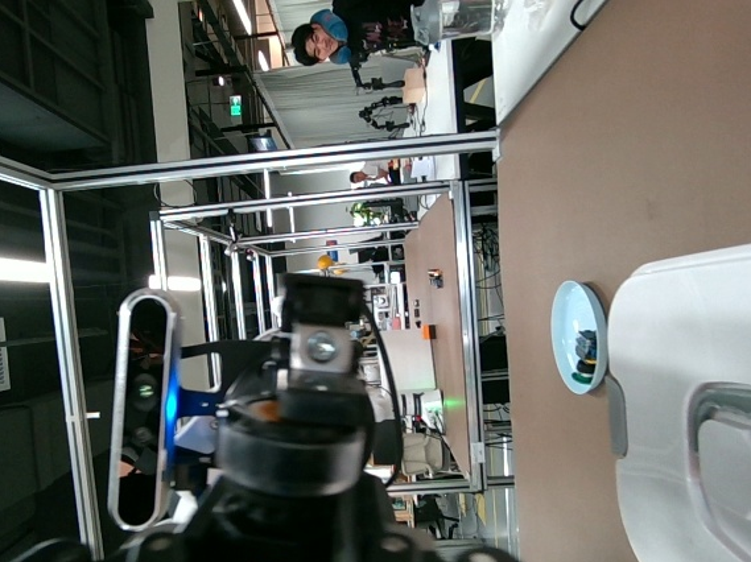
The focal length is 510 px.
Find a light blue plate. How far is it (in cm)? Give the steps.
Location: (577, 309)
Edges: (578, 282), (578, 393)
Span in pixels = 393 - 282 = 111 px
Actual span ≈ 17.3 cm
Depth = focal length × actual span / span in pixels = 510 × 17.3 / 111 = 79.5 cm
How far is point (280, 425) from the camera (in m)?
0.126
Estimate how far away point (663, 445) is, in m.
0.331
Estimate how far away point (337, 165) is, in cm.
127.0
